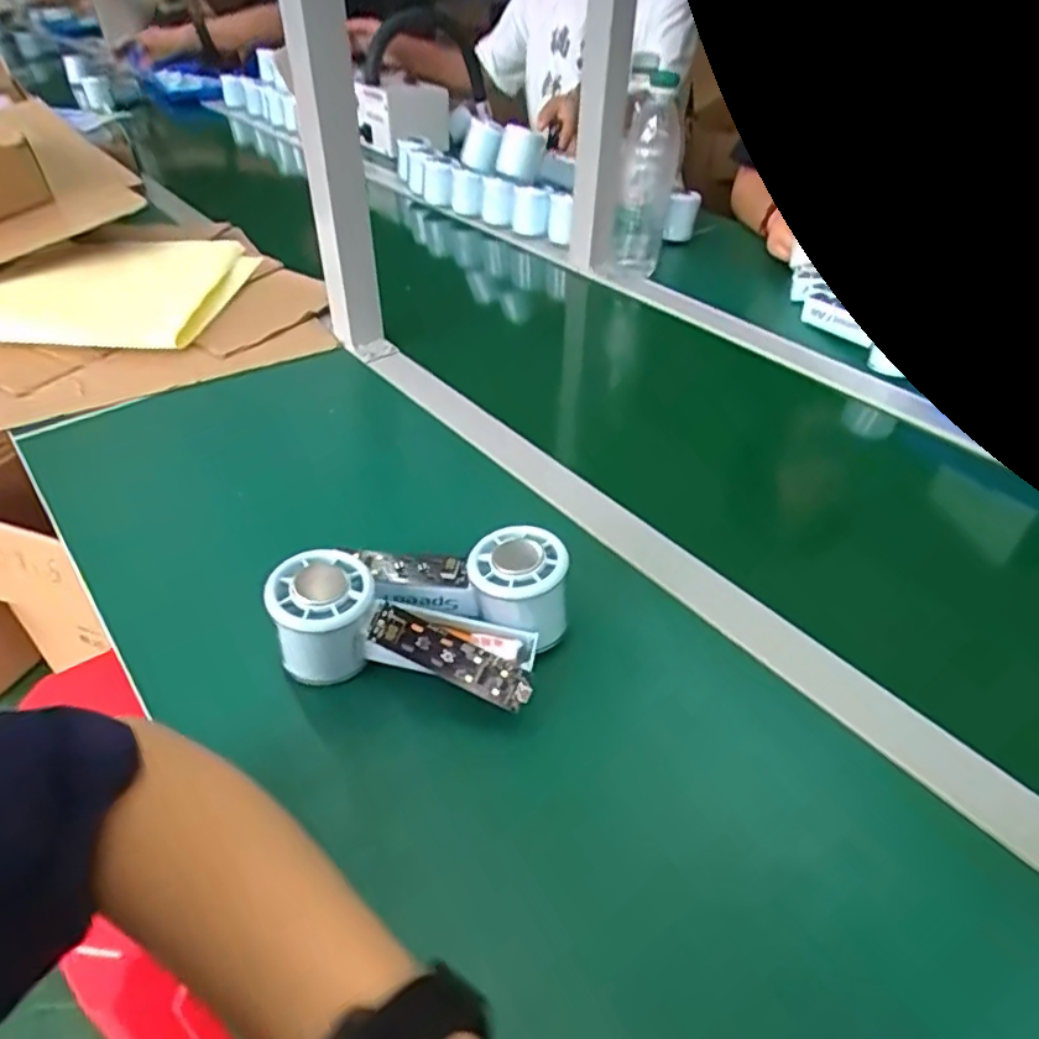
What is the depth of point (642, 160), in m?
0.795
